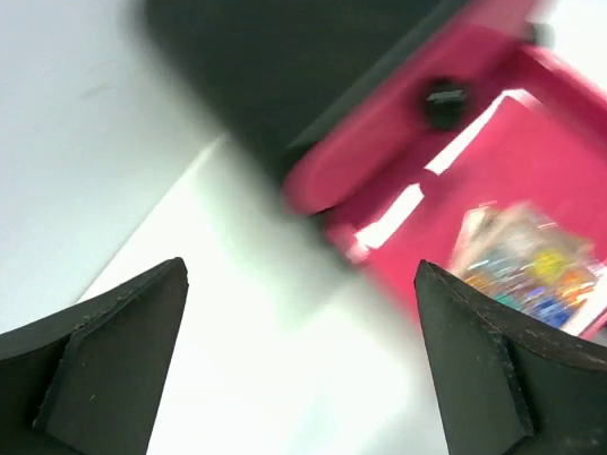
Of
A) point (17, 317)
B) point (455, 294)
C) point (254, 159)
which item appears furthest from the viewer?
point (17, 317)

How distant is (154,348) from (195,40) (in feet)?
0.70

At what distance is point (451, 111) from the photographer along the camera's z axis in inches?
8.82

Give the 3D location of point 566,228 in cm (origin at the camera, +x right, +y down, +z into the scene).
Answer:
(16.8, 0.0, 27.6)

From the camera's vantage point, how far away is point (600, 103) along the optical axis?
0.26 m

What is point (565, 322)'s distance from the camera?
246 mm

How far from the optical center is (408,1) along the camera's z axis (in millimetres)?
220

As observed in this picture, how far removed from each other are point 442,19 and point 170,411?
371mm

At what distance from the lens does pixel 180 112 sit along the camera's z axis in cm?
43.1

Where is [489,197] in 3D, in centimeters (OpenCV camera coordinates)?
(12.5, -2.0, 29.2)

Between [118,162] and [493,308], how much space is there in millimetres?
390

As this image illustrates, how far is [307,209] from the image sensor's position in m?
0.24

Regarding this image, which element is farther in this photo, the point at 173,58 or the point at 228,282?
the point at 228,282

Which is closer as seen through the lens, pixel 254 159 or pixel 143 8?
pixel 254 159

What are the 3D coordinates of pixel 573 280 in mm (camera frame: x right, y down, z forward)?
(158, 31, 253)

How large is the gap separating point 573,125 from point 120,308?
297 mm

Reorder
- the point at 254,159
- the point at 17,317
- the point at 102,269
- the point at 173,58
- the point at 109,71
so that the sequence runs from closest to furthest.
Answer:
the point at 254,159 < the point at 173,58 < the point at 109,71 < the point at 17,317 < the point at 102,269

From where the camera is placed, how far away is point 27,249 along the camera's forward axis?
401 mm

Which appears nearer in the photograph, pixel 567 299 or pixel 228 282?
pixel 567 299

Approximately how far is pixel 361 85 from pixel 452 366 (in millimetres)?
148

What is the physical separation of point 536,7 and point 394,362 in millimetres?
257

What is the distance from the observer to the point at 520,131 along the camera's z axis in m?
0.29

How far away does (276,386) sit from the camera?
0.37 metres
